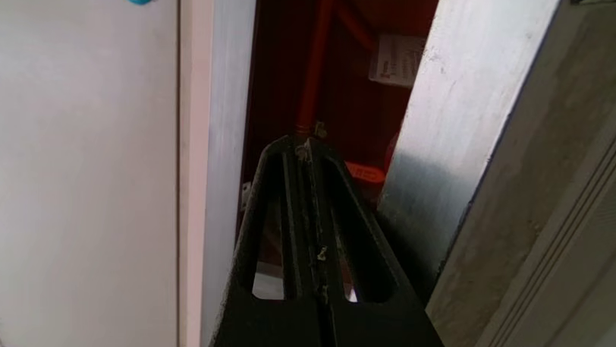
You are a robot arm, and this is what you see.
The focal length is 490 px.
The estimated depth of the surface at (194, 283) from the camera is 90 centimetres.
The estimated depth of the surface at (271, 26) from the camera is 53 centimetres.
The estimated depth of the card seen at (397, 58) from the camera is 49 centimetres.
